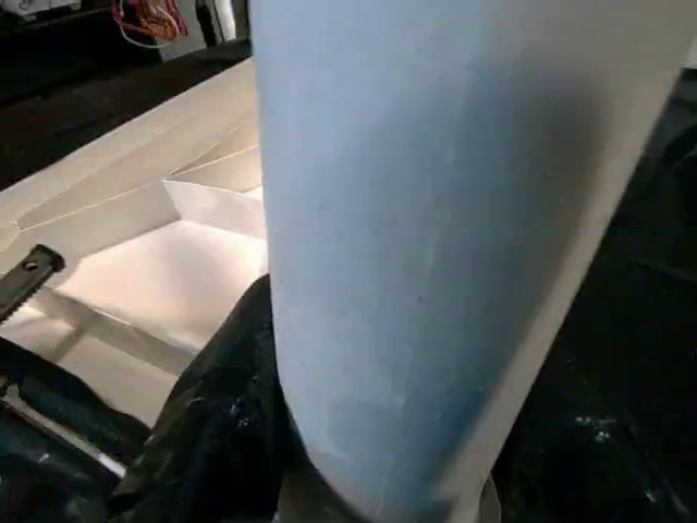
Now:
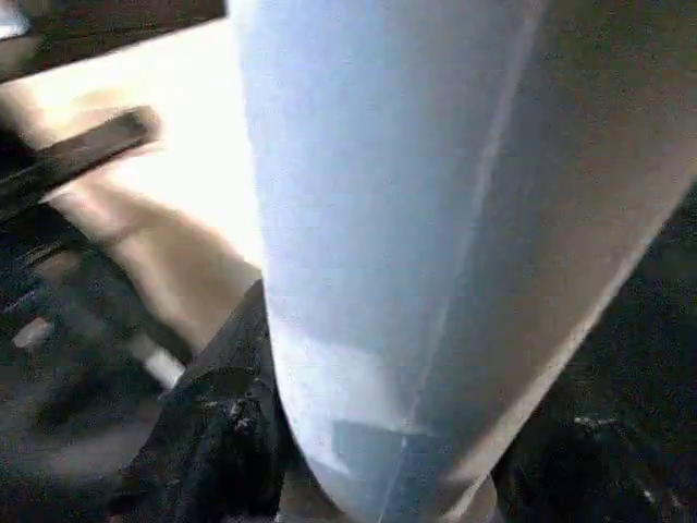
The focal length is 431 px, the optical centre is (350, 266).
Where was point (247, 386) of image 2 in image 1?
on the gripper
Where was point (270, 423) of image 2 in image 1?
on the gripper
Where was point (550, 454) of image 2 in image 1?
on the gripper
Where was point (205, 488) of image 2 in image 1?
on the gripper
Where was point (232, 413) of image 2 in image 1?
on the gripper
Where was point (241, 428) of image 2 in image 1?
on the gripper
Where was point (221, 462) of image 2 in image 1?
on the gripper
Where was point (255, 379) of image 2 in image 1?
on the gripper
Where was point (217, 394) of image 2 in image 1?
on the gripper
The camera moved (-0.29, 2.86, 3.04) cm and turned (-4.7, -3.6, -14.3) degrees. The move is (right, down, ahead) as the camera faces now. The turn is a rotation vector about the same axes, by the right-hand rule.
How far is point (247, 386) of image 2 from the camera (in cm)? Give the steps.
Same point in image 1: it moves with the camera, so can't triangulate
Estimated depth ≈ 6.8 cm
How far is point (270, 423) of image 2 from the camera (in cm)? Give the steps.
Same point in image 1: it moves with the camera, so can't triangulate
Estimated depth ≈ 7.1 cm
